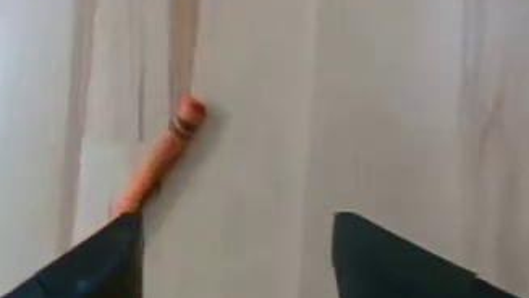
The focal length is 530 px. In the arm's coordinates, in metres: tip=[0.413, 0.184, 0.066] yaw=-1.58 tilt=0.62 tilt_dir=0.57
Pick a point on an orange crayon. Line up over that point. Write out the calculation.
Orange crayon: at (160, 157)
Where the gripper would land: (305, 236)
Error right in the picture ≈ -0.049 m
Error up in the picture ≈ 0.029 m
Picture right, in the arm's axes = (cos(yaw), sin(yaw)) = (cos(-1.58), sin(-1.58)) = (-0.009, -1.000)
Picture up, in the arm's axes = (-sin(yaw), cos(yaw)) = (1.000, -0.009)
Move = error right × picture right + error up × picture up = -0.049 × (-0.009, -1.000) + 0.029 × (1.000, -0.009) = (0.029, 0.049) m
Goal = tip + move = (0.413, 0.184) + (0.029, 0.049) = (0.442, 0.233) m
Length of the move = √(0.029² + 0.049²) = 0.057 m
Lined up already (within 0.02 m)? 0.057 ≥ 0.02, so no
